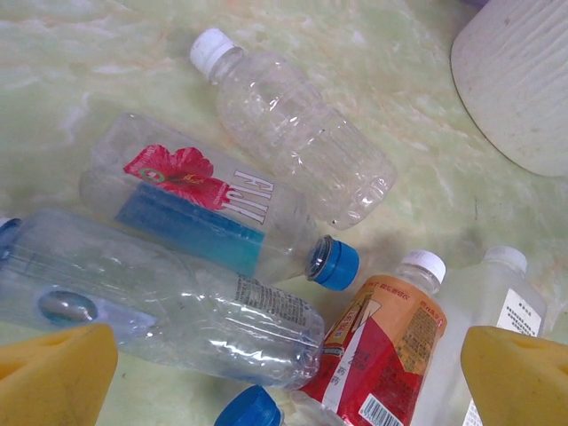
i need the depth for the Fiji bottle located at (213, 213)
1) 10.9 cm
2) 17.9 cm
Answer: 2
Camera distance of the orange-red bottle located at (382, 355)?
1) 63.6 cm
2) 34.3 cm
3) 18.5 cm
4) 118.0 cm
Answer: 3
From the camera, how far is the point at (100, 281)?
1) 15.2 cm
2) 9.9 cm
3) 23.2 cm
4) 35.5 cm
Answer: 1
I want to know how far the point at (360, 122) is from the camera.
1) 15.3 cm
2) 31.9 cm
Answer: 2
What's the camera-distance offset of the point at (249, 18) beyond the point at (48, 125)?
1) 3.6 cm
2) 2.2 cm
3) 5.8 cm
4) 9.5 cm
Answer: 4
